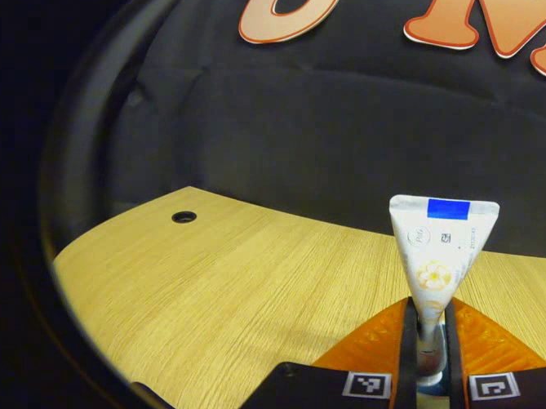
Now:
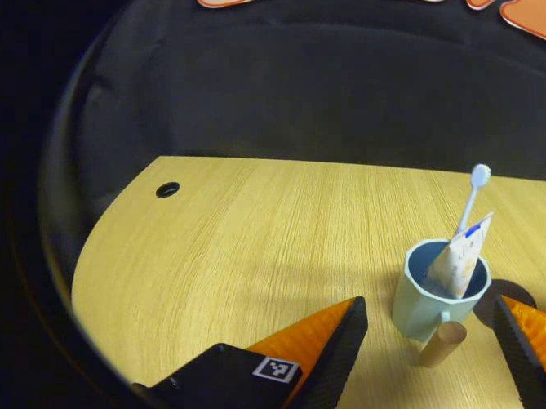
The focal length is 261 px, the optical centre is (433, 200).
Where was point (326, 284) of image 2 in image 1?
[303, 346]
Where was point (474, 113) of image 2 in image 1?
[510, 181]
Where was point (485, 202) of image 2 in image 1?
[517, 285]
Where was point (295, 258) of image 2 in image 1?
[279, 314]
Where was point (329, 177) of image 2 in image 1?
[347, 240]
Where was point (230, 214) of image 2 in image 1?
[233, 254]
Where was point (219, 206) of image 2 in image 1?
[226, 244]
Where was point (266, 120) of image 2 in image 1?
[292, 171]
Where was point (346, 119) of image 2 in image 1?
[372, 180]
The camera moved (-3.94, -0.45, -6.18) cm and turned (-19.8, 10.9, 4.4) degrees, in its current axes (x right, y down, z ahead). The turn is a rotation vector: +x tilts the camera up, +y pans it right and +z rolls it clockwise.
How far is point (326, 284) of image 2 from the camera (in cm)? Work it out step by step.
Same point in image 1: (303, 346)
Lens distortion: too large to triangulate
Depth ≈ 30.0 cm
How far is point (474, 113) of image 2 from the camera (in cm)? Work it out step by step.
Same point in image 1: (510, 181)
Lens distortion: too large to triangulate
Depth ≈ 52.0 cm
